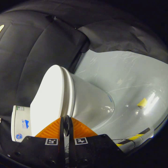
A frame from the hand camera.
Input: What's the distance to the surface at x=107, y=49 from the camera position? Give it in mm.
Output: 703 mm
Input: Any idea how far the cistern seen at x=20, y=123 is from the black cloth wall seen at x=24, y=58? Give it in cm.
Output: 69.8 cm
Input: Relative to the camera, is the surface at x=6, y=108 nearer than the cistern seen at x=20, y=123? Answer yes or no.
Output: No
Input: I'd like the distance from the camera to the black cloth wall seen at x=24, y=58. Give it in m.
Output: 0.531 m
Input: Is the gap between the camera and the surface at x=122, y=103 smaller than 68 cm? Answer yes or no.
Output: Yes
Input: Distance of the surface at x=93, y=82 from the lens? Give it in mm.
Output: 752 mm
